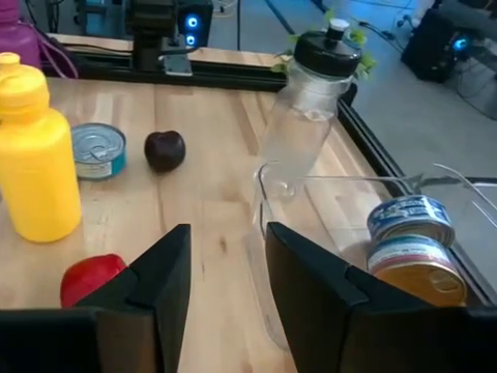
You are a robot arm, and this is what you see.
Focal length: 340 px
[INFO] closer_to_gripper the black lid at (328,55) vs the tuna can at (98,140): The black lid.
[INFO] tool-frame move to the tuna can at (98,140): 15.2 cm to the left, then 4.7 cm down, then 34.4 cm forward.
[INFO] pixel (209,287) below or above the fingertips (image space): Below.
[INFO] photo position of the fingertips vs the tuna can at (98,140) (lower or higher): Lower.
